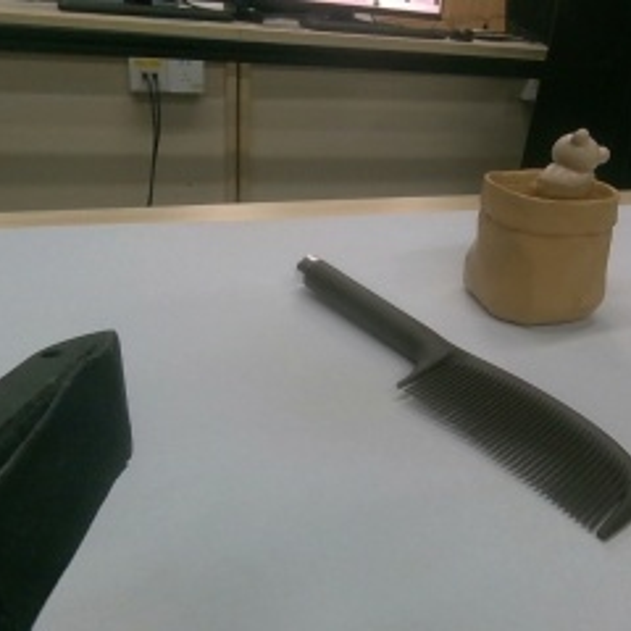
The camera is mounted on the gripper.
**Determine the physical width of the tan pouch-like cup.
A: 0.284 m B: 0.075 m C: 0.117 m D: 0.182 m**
B

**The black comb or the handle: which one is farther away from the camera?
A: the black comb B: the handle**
B

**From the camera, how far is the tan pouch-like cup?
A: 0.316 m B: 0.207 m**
A

